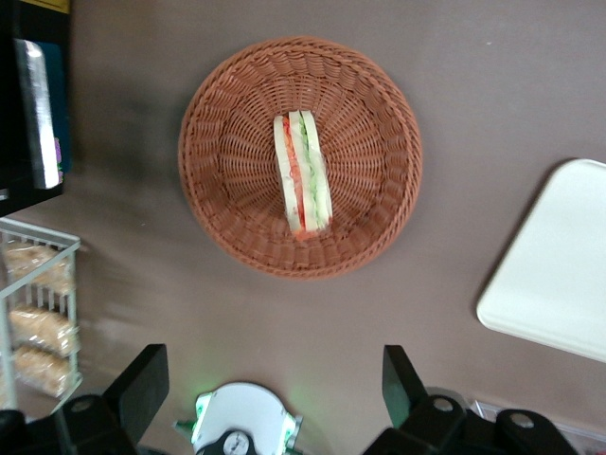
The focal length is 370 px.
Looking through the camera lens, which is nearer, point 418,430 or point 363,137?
point 418,430

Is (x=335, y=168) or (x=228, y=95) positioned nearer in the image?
(x=228, y=95)

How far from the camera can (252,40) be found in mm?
437

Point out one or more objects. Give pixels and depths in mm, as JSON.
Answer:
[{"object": "sandwich", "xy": [303, 171], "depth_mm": 406}, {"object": "basket", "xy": [380, 114], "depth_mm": 431}]

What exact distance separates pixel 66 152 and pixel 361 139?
0.37 metres

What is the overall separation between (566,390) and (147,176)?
2.417 feet

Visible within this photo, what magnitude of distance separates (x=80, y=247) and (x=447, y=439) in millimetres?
631

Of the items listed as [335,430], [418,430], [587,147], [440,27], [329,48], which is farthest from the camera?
[335,430]

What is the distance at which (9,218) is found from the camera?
57.0 centimetres

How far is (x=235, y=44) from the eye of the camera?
0.44 metres

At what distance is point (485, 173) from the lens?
47.2cm

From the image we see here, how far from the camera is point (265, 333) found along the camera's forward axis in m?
0.61

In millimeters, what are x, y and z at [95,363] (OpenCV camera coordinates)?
(-395, 246, 685)

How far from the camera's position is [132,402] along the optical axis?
118mm

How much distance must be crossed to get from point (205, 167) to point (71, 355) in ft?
1.45

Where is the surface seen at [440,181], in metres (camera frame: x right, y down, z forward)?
(0.178, -0.067, 0.482)

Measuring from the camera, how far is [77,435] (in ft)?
0.30

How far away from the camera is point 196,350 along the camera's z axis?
0.65 meters
